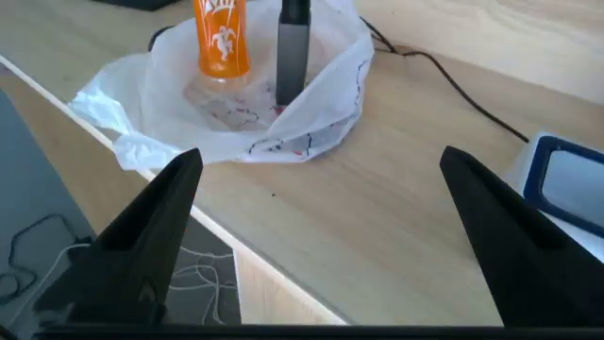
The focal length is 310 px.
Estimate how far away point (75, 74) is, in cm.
42.2
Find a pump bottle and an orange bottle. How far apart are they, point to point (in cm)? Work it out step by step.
Pump bottle: pixel (293, 47), depth ≈ 31.0 cm
Orange bottle: pixel (224, 38), depth ≈ 33.5 cm
Difference in the image plane ≈ 8.0 cm
Depth difference = 33.5 − 31.0 = 2.5 cm
Total distance = √(difference in the image plane² + depth difference²) = √(8.0² + 2.5²) = 8.4 cm
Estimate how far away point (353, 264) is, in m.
0.220
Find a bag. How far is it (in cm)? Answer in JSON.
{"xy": [142, 112], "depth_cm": 27.5}
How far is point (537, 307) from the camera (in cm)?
7.3
